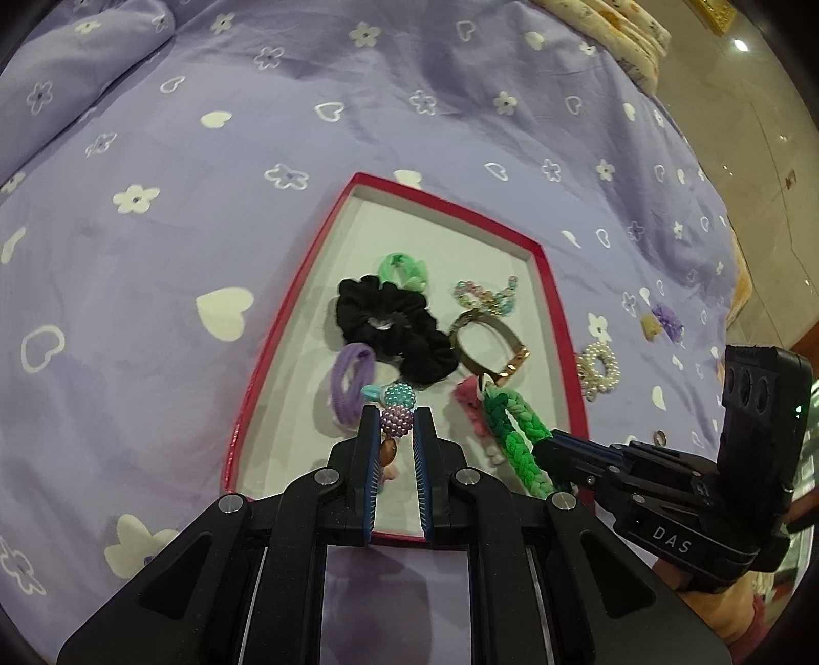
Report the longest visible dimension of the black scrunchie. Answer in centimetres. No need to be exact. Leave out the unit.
9

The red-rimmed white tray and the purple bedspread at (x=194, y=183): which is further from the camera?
purple bedspread

